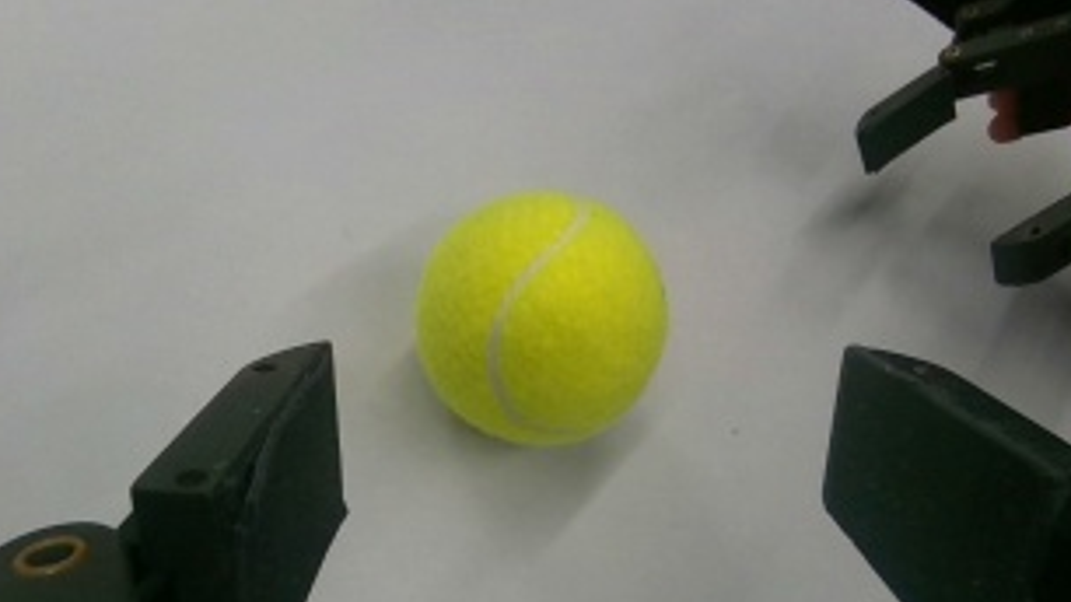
Q1. Tell me the width of the ball at (547, 316) in the real world.
A: 6.3 cm
B: 1.5 cm
C: 12.8 cm
D: 3.1 cm
A1. A

